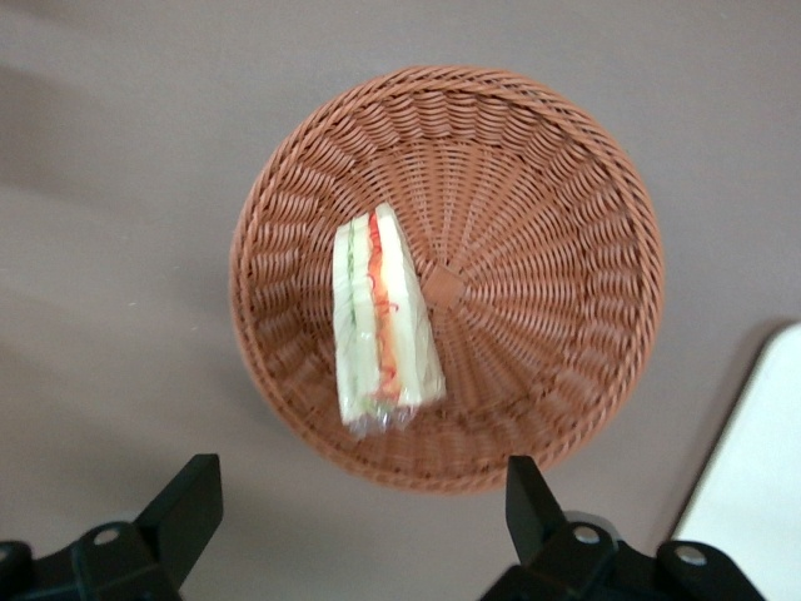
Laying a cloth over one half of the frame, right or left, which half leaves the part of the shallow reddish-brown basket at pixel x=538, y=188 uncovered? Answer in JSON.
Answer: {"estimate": "left"}
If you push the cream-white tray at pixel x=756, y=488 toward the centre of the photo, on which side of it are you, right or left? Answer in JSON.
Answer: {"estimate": "right"}
